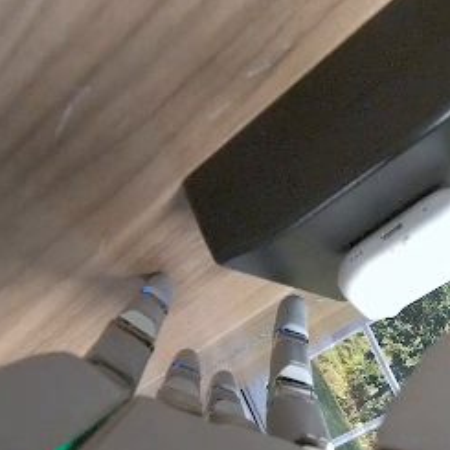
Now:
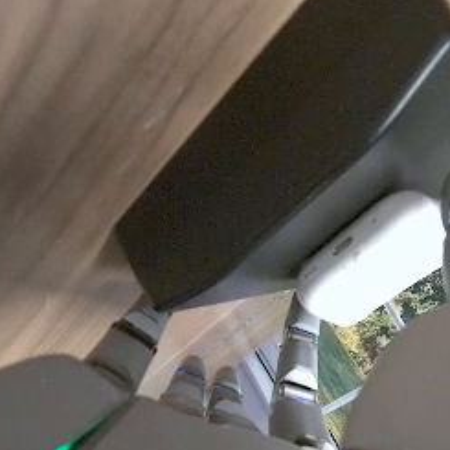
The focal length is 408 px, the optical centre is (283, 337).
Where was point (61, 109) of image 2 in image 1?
[196, 27]
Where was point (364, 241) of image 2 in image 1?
[414, 227]
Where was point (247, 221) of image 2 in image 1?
[325, 175]
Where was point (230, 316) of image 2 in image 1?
[237, 332]
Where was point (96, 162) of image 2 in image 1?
[199, 97]
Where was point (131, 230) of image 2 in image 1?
[203, 182]
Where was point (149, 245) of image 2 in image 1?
[221, 196]
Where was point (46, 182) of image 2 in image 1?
[154, 104]
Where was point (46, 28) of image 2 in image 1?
out of view
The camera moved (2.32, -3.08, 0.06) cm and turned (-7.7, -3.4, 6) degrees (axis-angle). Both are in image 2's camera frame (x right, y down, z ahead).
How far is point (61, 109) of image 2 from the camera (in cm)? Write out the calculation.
In image 1: (196, 27)
Lens distortion: small, but non-square pixels can throw off triangulation
Depth: about 8.2 cm
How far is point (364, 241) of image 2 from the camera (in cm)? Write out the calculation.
In image 1: (414, 227)
Lens distortion: small, but non-square pixels can throw off triangulation
Depth: about 13.6 cm
